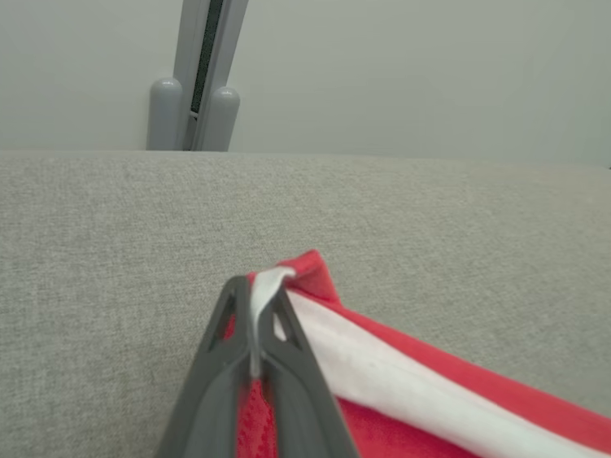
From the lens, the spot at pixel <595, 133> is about 92 cm away.
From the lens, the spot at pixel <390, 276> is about 21 cm away.
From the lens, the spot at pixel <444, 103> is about 70 cm away.
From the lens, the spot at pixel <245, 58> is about 51 cm away.
